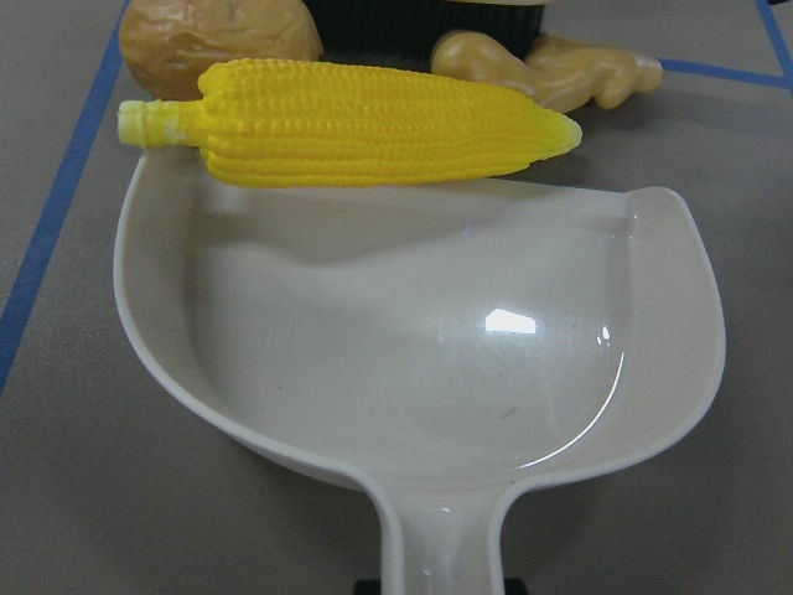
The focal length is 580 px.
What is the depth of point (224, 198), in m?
0.251
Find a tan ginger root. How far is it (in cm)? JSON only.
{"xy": [565, 73], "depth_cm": 29.0}
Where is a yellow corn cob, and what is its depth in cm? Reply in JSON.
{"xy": [274, 123], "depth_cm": 21.3}
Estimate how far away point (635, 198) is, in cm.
27.9
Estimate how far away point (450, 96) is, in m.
0.241
